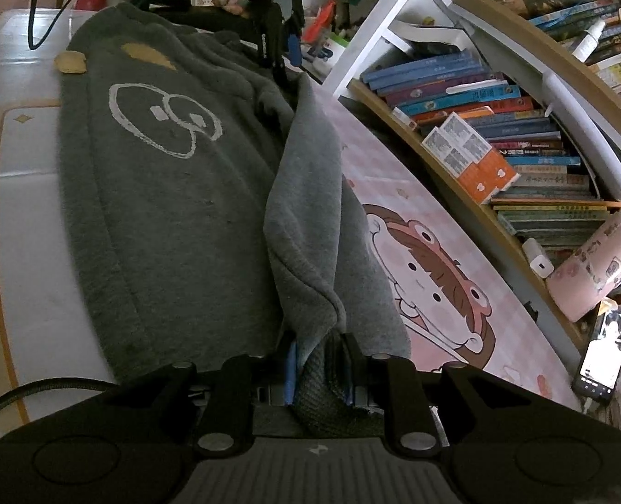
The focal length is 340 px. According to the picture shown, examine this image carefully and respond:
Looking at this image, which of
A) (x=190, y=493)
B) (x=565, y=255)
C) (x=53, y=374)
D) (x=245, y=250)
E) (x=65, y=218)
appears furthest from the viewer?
(x=565, y=255)

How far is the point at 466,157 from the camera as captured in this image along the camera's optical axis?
49.0cm

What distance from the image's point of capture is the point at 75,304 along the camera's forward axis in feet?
0.420

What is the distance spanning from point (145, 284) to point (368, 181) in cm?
30.2

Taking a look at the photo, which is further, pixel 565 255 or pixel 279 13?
pixel 565 255

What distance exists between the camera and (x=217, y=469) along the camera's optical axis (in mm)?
47

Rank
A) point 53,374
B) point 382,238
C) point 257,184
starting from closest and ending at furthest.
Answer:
point 53,374, point 257,184, point 382,238

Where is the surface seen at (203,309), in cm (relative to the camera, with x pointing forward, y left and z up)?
(16.1, 5.2, -2.8)

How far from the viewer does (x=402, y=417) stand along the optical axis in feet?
0.203

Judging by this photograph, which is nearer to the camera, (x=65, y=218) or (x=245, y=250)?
(x=65, y=218)

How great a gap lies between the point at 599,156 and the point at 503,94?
214 millimetres

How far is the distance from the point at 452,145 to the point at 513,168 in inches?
4.13

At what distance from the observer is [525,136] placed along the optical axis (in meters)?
0.462

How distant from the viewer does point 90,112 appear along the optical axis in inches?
8.05

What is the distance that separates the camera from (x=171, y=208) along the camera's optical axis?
19.4cm

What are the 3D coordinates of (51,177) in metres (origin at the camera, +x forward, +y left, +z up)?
(0.160, 0.155, 0.046)

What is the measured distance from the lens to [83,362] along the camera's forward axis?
0.377 ft

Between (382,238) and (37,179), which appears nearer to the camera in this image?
(37,179)

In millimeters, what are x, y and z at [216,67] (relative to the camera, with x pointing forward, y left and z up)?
(333, 105, 205)

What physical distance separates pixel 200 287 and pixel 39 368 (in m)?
0.091

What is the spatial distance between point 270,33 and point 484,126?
381mm

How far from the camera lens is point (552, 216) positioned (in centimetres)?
45.4

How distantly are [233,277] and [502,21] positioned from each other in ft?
1.961
